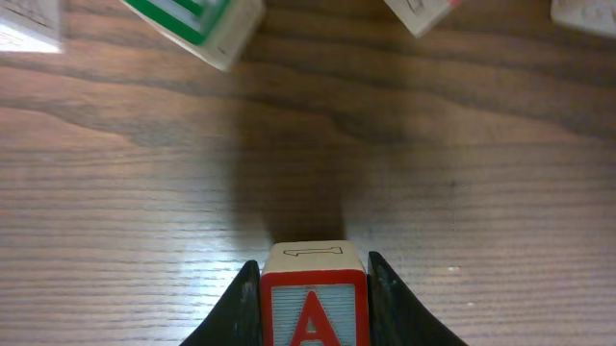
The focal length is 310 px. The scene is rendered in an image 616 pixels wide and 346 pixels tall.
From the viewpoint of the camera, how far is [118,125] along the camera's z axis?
0.120m

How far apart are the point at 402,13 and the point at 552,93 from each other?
0.070m

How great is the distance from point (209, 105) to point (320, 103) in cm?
4.3

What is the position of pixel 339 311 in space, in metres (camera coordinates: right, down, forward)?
(0.009, 0.036, 0.080)

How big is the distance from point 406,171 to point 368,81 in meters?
0.039

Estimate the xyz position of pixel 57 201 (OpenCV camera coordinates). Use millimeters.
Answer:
(-98, 12, 122)

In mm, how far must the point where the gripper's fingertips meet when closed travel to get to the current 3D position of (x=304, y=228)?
33

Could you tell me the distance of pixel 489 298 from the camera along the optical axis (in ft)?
0.429

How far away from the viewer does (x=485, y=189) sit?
12.7cm

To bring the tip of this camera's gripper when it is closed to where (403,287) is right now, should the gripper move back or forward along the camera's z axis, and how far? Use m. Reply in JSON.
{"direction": "back", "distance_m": 0.022}

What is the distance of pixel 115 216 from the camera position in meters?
0.123

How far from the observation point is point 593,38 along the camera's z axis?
123 millimetres

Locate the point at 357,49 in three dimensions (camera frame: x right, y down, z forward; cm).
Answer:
(2.0, -4.7, 12.1)

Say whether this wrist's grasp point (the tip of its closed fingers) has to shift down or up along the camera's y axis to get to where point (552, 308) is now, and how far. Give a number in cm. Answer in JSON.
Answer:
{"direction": "down", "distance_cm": 2.4}

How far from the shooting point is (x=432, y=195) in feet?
0.414

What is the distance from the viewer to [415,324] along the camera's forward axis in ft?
0.192

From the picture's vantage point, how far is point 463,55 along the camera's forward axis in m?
0.122

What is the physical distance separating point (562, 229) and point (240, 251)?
13.4cm

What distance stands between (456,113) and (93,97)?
142 millimetres

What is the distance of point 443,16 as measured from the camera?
0.120 metres

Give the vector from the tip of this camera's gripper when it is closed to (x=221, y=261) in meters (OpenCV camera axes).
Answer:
(-0.033, 0.002, 0.031)

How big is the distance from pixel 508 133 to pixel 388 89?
0.052m
